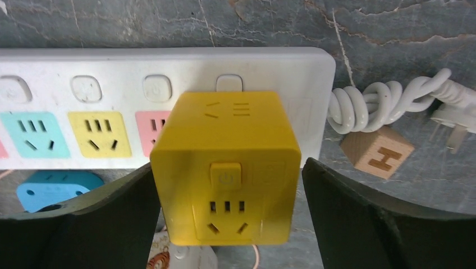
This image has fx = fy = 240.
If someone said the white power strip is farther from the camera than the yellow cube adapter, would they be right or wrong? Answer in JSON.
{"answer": "right"}
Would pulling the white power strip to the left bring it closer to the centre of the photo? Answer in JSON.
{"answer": "no"}
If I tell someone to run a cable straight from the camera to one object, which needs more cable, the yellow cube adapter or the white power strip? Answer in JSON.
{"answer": "the white power strip"}
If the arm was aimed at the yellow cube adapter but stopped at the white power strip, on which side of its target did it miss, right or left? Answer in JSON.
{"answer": "left"}
